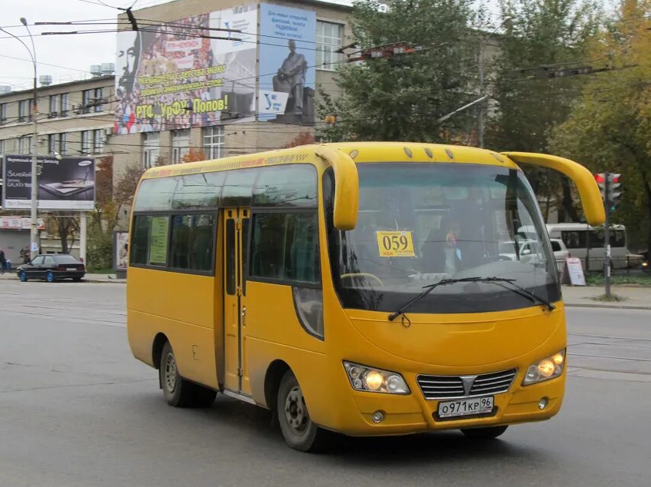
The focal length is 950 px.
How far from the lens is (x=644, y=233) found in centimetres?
5316

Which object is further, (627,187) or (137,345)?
(627,187)

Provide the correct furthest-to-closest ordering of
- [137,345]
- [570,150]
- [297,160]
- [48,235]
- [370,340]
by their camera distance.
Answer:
1. [48,235]
2. [570,150]
3. [137,345]
4. [297,160]
5. [370,340]

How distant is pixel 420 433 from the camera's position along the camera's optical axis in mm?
8246

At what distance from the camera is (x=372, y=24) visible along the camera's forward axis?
138 ft

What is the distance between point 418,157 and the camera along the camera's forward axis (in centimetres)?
750

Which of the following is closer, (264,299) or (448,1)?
(264,299)

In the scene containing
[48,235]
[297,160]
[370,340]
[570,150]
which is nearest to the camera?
[370,340]

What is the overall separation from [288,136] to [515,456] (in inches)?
2226

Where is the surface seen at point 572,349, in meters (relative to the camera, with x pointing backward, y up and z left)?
(-14.98, -1.67, -3.90)

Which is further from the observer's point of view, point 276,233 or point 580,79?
point 580,79

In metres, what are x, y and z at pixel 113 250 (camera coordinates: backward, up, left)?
(-52.35, -0.36, 11.64)

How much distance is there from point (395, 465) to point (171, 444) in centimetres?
210

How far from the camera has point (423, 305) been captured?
6791mm

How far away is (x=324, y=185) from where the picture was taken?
7.36 meters

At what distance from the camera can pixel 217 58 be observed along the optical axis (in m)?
62.2

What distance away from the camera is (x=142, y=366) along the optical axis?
43.9 feet

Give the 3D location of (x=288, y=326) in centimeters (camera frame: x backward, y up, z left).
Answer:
(-754, -66, 29)

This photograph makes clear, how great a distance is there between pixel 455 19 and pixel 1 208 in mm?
30289

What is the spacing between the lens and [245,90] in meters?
60.7

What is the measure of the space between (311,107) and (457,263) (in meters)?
55.5

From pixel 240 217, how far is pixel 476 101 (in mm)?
25067

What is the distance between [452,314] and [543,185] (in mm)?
45327
